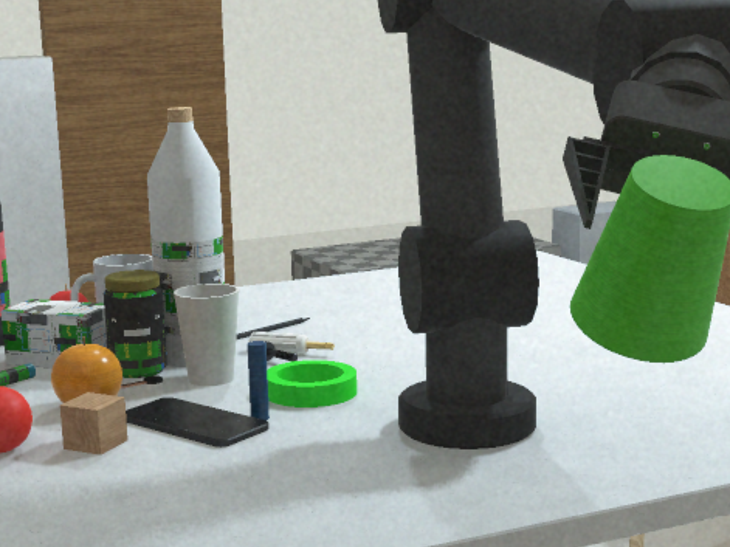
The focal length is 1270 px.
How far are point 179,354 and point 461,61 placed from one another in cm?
52.9

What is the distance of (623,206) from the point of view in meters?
0.764

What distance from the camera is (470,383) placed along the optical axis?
125.1 centimetres

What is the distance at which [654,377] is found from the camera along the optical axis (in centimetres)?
146.3

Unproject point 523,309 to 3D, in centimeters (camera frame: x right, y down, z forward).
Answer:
(15.2, 3.5, 123.9)

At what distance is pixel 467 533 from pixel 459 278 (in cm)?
27.2

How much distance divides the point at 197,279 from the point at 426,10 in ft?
1.502

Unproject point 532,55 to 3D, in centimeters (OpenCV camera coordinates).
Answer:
(14.7, -19.3, 114.2)

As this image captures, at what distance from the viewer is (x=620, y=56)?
3.296 feet

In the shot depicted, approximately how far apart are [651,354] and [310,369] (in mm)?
721

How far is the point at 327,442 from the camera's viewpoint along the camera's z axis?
126.5cm

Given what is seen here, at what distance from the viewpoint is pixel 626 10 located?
98.8 cm

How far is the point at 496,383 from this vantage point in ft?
4.141

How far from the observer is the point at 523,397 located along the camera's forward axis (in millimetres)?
1283

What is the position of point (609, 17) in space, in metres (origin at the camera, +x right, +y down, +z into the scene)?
(0.192, -0.201, 1.022)

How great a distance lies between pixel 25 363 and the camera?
1.559 meters
